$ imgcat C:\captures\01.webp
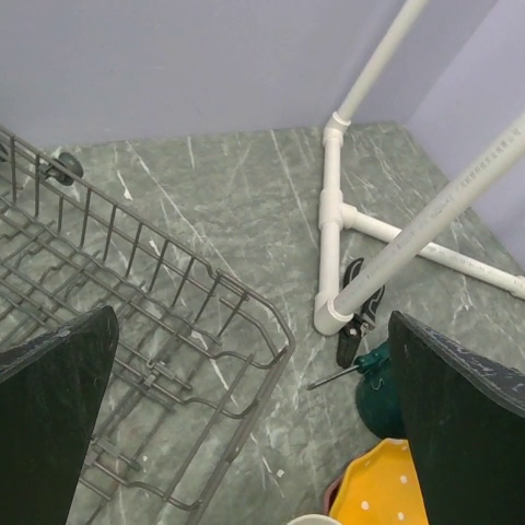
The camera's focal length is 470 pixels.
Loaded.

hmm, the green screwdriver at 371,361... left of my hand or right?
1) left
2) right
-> 2
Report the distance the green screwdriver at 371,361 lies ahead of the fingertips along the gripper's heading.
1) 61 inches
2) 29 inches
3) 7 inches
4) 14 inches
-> 3
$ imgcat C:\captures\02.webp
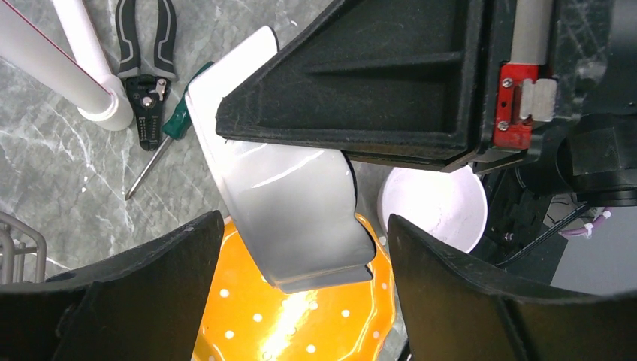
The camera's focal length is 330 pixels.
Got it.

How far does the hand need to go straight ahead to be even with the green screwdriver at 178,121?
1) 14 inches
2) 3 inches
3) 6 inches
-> 3
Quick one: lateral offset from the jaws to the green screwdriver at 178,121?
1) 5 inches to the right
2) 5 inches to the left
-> 2
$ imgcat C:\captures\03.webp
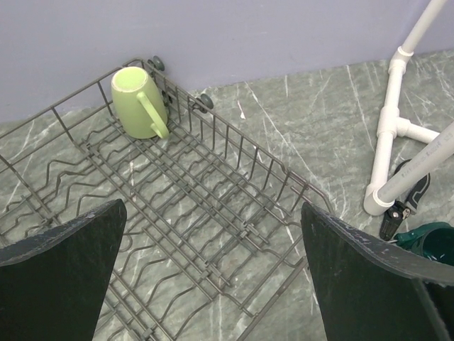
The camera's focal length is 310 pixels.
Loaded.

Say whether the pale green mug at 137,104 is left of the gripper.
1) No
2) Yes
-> 2
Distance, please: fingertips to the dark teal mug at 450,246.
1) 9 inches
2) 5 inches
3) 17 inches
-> 3
